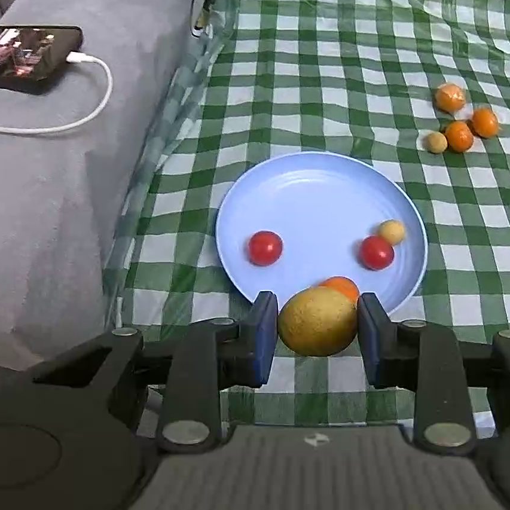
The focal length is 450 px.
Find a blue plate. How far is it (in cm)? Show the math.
Position in the image: (323, 202)
Edges: (216, 223), (425, 237)
Span in the image = √((425 - 216)² + (237 - 223)²) = 209 px
Physical span ≈ 19.8 cm
Depth = focal length · physical span / span in the image = 450 · 19.8 / 209 = 42.6 cm
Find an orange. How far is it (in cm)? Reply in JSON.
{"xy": [459, 137], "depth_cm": 52.1}
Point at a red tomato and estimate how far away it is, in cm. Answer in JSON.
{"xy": [263, 245], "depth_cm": 38.8}
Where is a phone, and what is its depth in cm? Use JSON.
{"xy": [24, 59], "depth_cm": 29.0}
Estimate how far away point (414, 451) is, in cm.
5.6
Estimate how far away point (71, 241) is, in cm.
28.7
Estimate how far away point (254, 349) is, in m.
0.10
